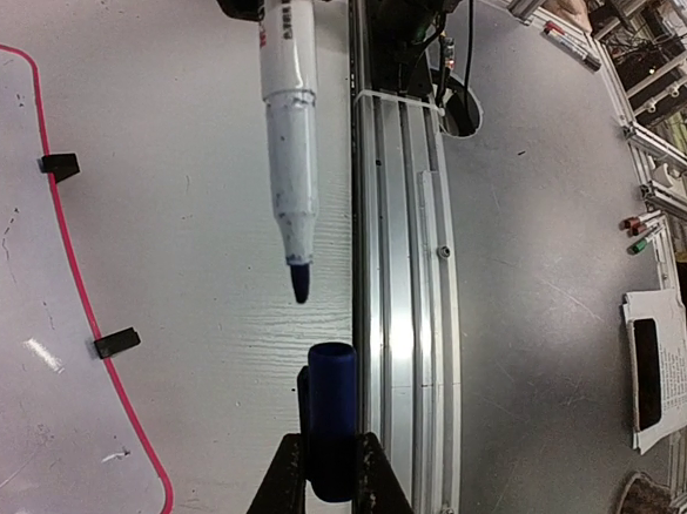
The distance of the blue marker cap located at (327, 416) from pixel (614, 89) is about 33in.
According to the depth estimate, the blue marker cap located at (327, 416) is 3in from the camera.
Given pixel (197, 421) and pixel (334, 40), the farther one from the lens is pixel (334, 40).
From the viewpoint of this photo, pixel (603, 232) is 18in away.
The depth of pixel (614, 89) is 24in.
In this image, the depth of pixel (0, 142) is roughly 9in.
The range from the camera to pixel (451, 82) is 17in.
